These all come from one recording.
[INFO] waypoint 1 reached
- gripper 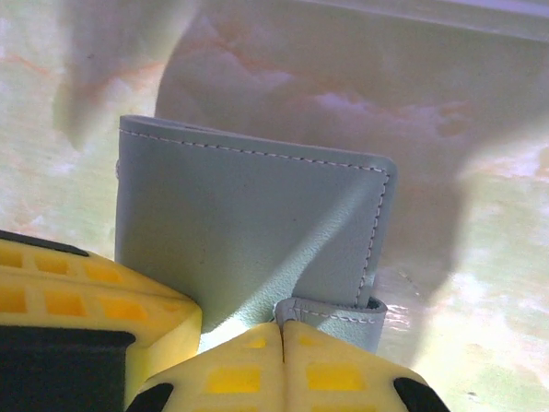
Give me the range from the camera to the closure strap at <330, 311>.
around 9.9 cm
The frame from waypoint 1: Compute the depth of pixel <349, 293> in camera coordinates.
around 9.9 cm
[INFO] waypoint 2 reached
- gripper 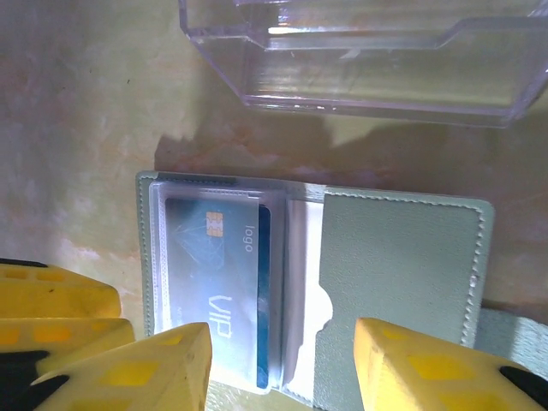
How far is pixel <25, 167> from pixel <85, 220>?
around 6.2 cm
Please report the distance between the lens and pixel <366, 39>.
around 12.5 cm
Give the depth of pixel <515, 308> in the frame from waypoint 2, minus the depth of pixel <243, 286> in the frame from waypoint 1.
2.0 cm
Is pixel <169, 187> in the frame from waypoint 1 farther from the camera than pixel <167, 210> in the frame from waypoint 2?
no
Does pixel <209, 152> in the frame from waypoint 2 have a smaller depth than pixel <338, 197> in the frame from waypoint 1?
no
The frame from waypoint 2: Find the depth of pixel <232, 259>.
around 15.0 cm
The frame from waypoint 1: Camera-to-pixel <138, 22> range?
around 10.3 cm
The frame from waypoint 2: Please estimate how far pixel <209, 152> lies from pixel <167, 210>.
around 3.4 cm
